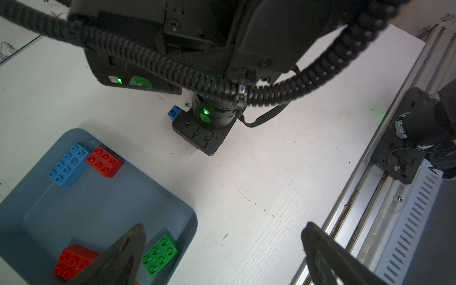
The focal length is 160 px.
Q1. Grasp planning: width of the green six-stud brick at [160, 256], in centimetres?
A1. 3.3 centimetres.

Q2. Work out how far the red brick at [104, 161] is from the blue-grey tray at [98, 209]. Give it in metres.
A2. 0.077 metres.

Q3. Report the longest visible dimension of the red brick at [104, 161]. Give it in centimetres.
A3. 5.2 centimetres.

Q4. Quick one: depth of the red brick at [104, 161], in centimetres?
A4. 27.8 centimetres.

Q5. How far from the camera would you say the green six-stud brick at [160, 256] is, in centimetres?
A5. 23.7 centimetres.

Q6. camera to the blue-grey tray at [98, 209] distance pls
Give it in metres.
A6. 0.274 metres.

